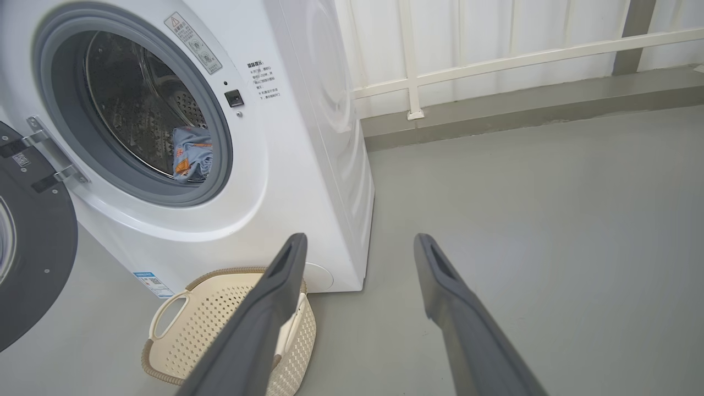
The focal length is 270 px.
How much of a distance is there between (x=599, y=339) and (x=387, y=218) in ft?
1.580

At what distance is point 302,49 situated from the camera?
380 millimetres

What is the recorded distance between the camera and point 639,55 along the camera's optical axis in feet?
3.071

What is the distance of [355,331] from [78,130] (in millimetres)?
613

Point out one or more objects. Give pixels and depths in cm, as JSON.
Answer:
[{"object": "white railing", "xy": [495, 64], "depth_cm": 95.7}]

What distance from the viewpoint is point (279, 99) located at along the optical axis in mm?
346

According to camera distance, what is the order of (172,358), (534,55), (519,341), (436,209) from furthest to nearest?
(534,55), (436,209), (172,358), (519,341)

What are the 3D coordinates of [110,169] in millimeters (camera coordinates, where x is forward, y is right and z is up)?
(480, -447, 53)

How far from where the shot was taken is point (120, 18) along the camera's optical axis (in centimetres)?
32.1

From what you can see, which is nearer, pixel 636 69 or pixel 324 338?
pixel 324 338

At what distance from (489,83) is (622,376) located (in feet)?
3.306

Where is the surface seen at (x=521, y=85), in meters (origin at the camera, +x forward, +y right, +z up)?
(1.041, 0.672, 0.444)

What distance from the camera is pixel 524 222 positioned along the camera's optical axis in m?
0.614

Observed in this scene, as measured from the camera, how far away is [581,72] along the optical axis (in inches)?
39.20

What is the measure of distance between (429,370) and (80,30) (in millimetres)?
697

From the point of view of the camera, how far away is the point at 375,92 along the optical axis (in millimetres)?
1026

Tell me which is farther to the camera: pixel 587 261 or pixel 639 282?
pixel 587 261

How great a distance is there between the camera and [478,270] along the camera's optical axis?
1.789ft
